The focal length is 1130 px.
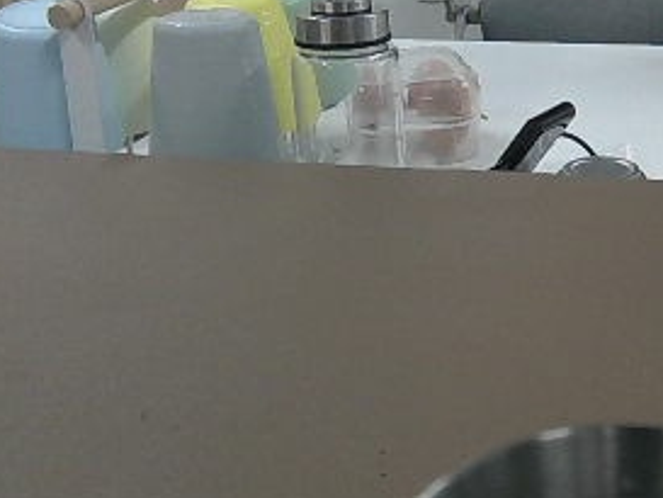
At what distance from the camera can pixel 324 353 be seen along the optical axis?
386 millimetres

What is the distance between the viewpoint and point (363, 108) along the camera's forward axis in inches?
23.59

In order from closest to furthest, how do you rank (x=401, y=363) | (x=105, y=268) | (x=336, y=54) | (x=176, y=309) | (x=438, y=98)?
(x=401, y=363) → (x=176, y=309) → (x=105, y=268) → (x=336, y=54) → (x=438, y=98)

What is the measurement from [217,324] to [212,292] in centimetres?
2.6

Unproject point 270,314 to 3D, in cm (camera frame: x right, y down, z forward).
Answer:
(-2.1, 2.3, 41.6)

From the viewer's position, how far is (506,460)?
12.3cm

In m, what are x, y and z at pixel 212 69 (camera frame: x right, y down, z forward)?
(-0.063, -0.096, 0.610)

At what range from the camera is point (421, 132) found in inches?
33.42

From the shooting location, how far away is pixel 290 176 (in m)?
0.548

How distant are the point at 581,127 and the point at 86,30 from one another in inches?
17.52

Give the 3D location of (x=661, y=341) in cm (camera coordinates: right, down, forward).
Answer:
(11.1, 3.2, 37.3)

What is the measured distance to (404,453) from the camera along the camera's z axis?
0.329 m

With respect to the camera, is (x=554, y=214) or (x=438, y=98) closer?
(x=554, y=214)

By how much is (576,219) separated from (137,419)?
0.206 metres

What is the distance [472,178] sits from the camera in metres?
0.526

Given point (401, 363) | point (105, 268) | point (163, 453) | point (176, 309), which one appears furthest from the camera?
point (105, 268)

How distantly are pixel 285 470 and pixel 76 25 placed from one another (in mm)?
357

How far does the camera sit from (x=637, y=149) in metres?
0.860

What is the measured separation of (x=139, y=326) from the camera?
417mm

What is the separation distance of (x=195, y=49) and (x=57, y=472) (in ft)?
1.043

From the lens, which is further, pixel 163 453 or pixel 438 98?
pixel 438 98

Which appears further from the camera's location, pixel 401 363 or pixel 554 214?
pixel 554 214

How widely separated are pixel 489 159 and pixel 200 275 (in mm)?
446
